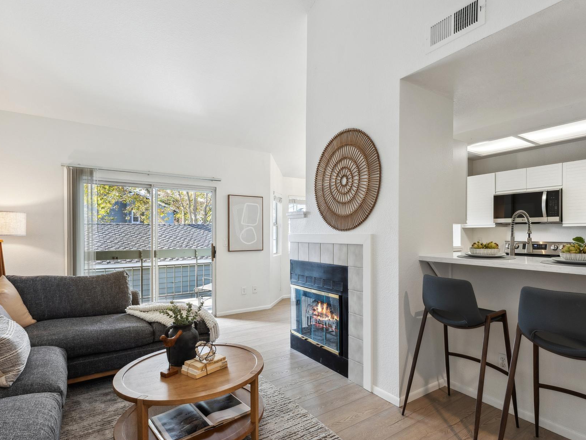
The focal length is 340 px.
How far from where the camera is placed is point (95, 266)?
13.9 ft

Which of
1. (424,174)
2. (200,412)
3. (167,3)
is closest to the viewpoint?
(200,412)

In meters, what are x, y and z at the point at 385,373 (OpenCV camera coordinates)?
(0.69, 1.14, 2.43)

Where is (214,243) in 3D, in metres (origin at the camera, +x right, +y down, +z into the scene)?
(-1.15, 0.35, 5.04)

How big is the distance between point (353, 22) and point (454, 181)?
1687 mm

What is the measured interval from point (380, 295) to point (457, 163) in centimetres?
158

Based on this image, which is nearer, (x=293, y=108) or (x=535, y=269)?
(x=535, y=269)

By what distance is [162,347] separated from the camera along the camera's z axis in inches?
115

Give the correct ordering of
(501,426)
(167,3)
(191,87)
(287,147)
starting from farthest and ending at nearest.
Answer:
(287,147) → (191,87) → (167,3) → (501,426)

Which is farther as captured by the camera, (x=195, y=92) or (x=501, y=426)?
(x=195, y=92)

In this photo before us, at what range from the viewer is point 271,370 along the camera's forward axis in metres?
2.98

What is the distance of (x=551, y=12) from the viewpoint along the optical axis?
162 cm

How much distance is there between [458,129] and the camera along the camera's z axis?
11.4 feet

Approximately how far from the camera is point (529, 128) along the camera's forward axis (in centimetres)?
320

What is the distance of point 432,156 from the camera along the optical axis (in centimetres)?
256

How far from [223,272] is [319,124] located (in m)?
2.81

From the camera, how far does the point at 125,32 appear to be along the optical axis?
3182 mm

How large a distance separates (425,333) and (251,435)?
139 cm

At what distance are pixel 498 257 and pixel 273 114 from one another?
3451mm

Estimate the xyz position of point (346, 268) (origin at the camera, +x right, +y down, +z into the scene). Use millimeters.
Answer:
(452, 413, 2813)

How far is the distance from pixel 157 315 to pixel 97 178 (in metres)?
2.26

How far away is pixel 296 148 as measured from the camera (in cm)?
551
